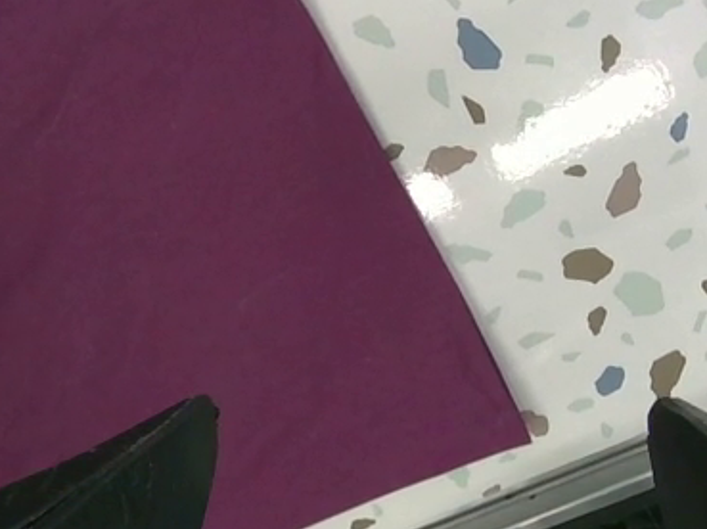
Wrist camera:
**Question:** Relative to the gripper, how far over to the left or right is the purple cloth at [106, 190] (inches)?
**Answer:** Looks like 5.1 inches to the left.

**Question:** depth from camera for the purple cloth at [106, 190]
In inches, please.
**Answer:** About 11.7 inches from the camera.

